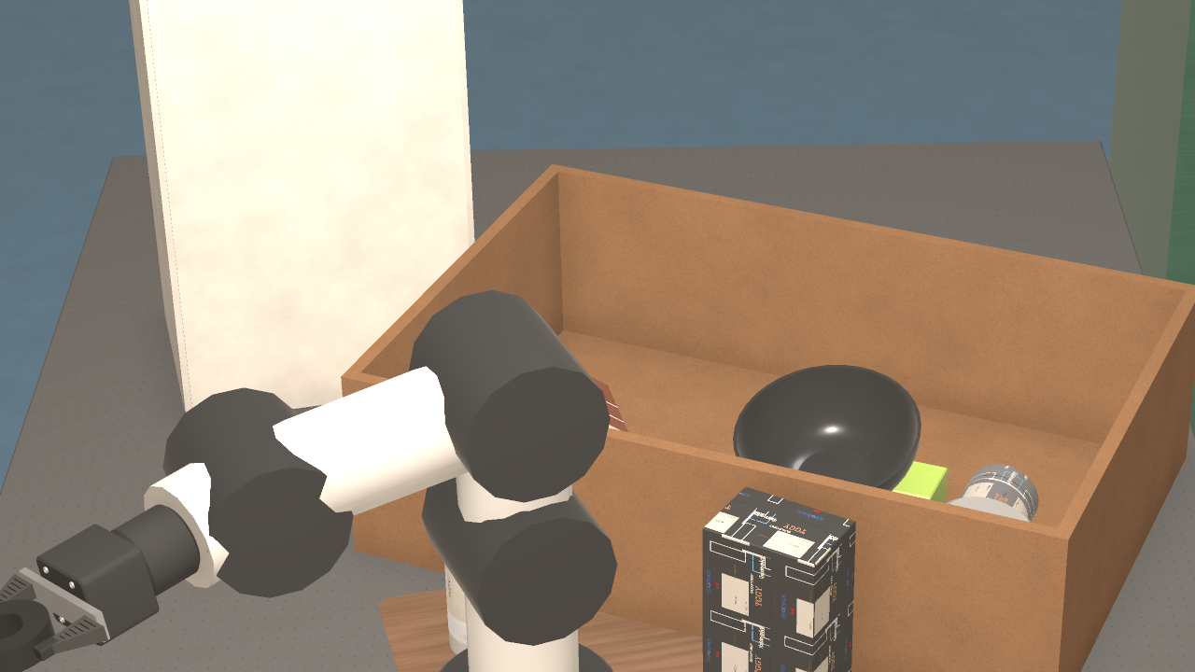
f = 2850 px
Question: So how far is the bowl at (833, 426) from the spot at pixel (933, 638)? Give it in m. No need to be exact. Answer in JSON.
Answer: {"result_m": 0.3}

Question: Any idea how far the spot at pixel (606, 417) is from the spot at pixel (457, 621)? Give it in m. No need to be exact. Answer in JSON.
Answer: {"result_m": 0.3}

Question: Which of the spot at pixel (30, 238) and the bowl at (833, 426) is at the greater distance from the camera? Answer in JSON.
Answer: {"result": "spot at pixel (30, 238)"}

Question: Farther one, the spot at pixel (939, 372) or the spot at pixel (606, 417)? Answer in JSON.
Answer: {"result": "spot at pixel (939, 372)"}

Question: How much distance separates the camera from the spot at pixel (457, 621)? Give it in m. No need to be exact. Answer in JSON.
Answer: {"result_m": 2.2}

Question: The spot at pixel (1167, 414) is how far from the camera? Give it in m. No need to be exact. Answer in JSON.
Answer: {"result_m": 2.3}

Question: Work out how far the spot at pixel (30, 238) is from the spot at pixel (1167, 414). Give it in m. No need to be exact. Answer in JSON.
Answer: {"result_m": 2.6}

